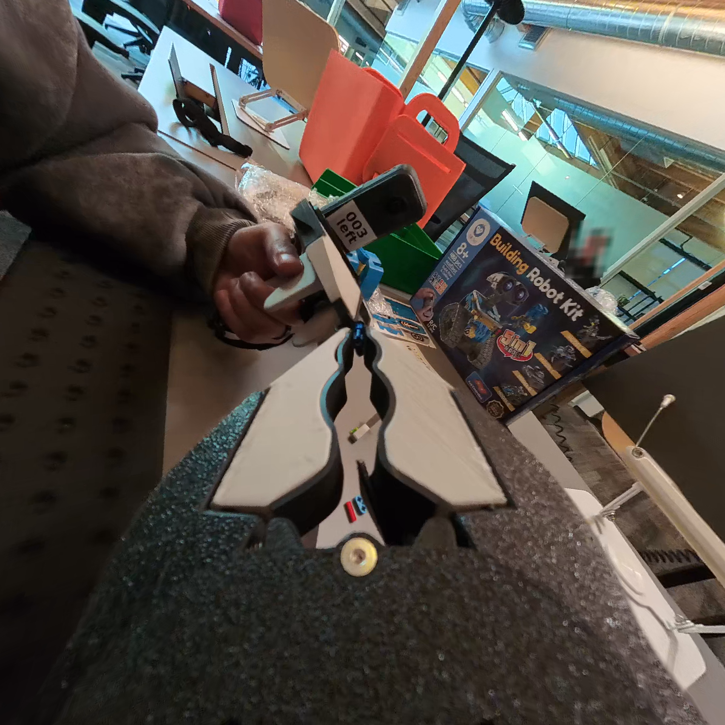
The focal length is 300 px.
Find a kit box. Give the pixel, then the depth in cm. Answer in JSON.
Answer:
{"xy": [521, 314], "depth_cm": 48.0}

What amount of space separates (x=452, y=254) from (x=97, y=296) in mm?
541

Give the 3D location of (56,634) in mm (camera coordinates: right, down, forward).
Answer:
(-123, 109, 122)

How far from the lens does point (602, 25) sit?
288.8 centimetres

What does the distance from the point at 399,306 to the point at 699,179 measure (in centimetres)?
455.7

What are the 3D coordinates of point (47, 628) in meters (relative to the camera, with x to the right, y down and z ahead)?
(-0.127, 0.107, 0.122)

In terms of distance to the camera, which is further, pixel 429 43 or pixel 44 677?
pixel 429 43

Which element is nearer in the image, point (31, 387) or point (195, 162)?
point (31, 387)

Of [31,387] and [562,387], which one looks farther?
[562,387]

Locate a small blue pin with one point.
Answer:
[358, 336]

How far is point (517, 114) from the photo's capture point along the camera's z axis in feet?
15.292

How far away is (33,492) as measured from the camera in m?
0.145

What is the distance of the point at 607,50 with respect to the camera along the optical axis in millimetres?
3480

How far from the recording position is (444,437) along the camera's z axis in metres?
0.079

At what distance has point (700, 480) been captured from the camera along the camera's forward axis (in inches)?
13.43

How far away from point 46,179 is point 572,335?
0.574 metres

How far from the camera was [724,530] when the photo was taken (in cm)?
31.4

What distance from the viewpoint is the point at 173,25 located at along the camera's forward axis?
2.146 m

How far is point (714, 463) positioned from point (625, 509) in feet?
9.217
